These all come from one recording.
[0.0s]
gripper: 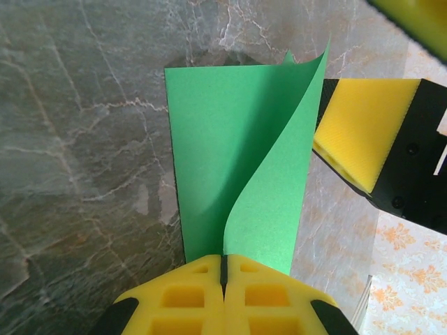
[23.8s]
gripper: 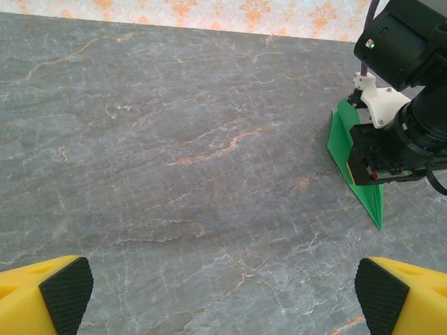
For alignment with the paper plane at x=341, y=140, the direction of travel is right.
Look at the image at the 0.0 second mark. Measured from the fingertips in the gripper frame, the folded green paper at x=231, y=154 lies 0.2 cm right, 3.4 cm up and 2.0 cm forward.
